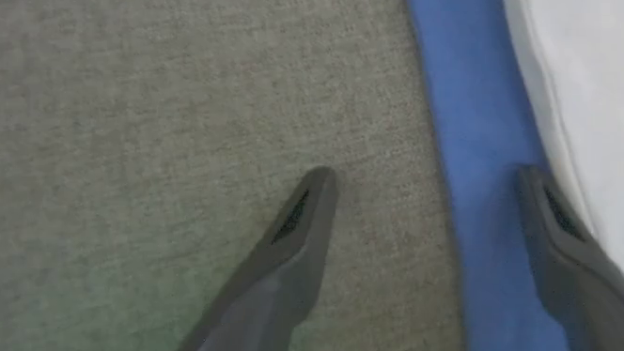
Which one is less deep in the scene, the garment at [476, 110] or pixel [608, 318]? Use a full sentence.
Depth-wise, of the garment at [476, 110] and pixel [608, 318], the nearer is pixel [608, 318].
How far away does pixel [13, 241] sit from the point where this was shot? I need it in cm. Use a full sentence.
From where the picture was taken, pixel [13, 241] is about 9.3 cm away.
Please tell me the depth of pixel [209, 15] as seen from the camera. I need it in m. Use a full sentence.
The estimated depth of pixel [209, 15] from the camera is 0.098 m.
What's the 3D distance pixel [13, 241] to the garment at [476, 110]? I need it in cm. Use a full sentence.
Pixel [13, 241] and the garment at [476, 110] sit about 9.1 cm from each other.
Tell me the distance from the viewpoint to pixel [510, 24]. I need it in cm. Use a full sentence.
The z-distance from the camera to pixel [510, 24] is 9.0 cm.
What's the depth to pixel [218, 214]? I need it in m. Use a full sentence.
The camera is separated from pixel [218, 214] by 0.092 m.
